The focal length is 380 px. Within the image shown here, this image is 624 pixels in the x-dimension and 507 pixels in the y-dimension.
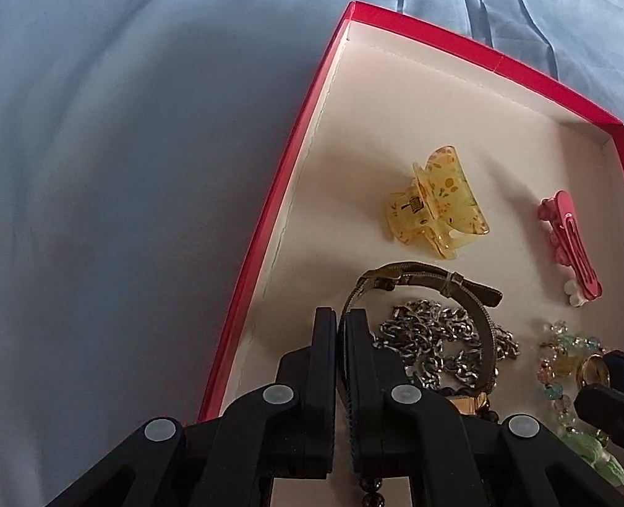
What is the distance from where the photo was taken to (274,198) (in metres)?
0.125

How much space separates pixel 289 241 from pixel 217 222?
3.8cm

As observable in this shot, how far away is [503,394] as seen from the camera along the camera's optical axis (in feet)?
0.437

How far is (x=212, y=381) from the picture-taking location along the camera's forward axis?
3.83 inches

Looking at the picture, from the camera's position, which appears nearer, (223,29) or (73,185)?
(73,185)

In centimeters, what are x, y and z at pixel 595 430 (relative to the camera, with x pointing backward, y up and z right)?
(-12.4, -8.5, 12.6)

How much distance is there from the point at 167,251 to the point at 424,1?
0.965ft

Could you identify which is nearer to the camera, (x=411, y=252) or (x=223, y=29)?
(x=411, y=252)

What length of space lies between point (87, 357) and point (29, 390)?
3.7 centimetres

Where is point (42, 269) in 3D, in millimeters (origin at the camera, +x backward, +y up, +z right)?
(-148, -10, -127)

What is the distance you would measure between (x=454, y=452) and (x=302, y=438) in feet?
0.100

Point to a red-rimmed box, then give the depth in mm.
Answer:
[269, 213], 124 mm

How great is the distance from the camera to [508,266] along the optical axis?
158 mm

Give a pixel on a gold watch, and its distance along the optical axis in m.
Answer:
(421, 281), 0.136 m

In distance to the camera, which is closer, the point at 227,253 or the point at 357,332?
the point at 357,332

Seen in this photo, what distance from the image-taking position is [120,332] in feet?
0.459

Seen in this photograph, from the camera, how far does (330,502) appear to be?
0.110 m

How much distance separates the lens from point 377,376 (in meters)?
0.088

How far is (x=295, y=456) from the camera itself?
68mm
